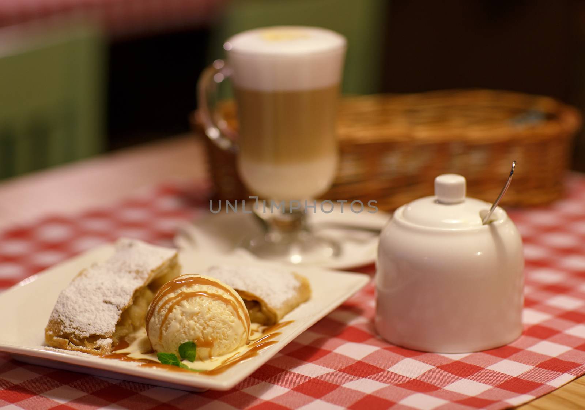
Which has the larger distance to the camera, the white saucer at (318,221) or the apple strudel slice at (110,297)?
The farther one is the white saucer.
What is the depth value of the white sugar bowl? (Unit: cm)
Approximately 55.4cm.
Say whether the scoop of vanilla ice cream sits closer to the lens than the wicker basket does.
Yes
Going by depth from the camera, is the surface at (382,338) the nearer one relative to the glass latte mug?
Yes
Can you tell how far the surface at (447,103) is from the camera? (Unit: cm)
90.9cm.
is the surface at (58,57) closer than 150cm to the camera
Yes
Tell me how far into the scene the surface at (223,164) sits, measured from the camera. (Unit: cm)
80.6cm from the camera.
